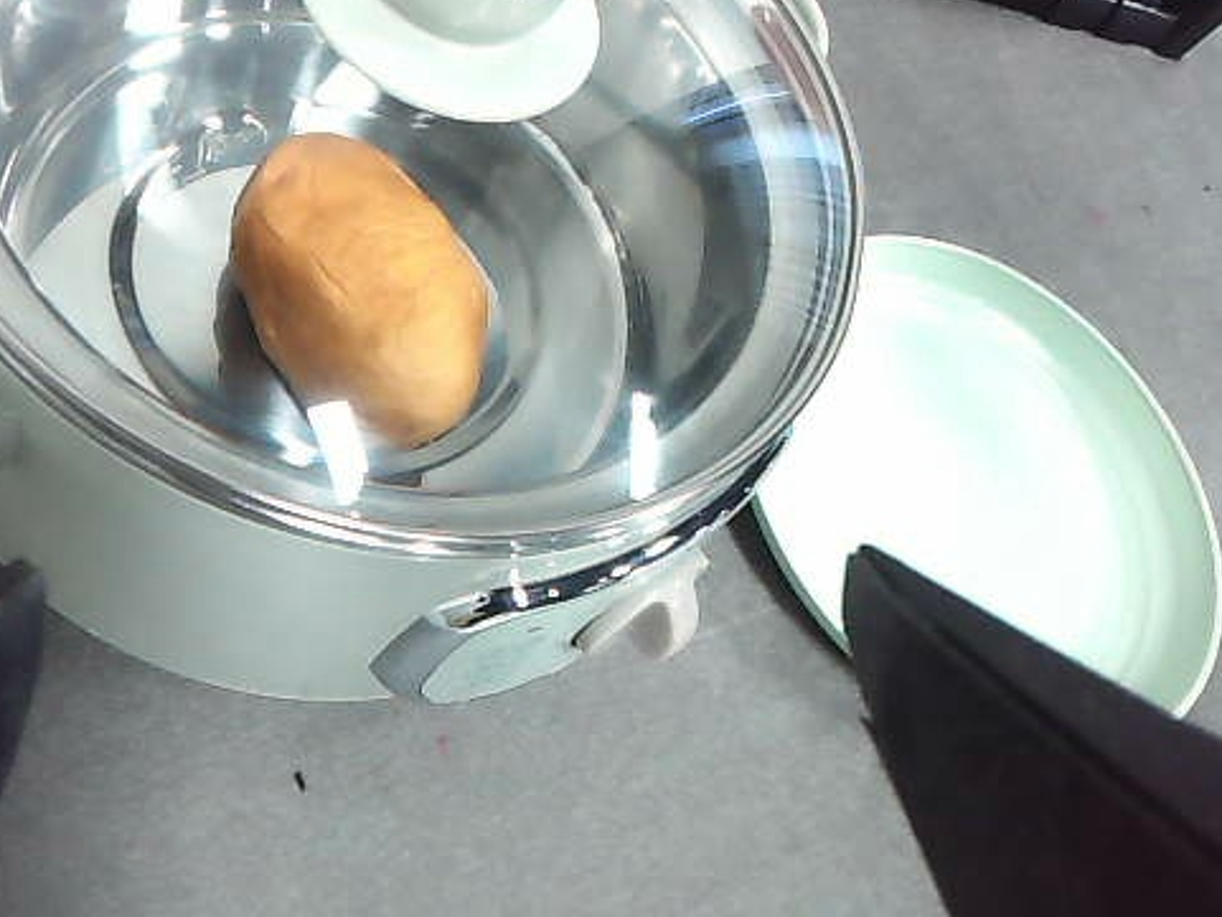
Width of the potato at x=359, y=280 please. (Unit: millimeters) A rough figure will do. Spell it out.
Eighty-five millimetres
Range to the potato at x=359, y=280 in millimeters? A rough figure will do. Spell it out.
Two hundred ninety-four millimetres
